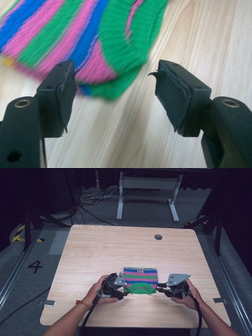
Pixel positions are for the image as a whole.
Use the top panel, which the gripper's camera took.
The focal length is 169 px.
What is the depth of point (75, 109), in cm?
13.6
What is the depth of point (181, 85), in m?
0.077
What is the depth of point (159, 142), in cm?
12.2
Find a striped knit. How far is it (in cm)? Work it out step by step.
Pixel: (67, 29)
Opposite edges: (16, 1), (151, 46)
Apparent span = √((151 - 16)² + (46 - 1)²) = 142 px
Physical span ≈ 13.5 cm
Distance from the camera = focal length × physical span / apparent span = 169 × 13.5 / 142 = 16.1 cm
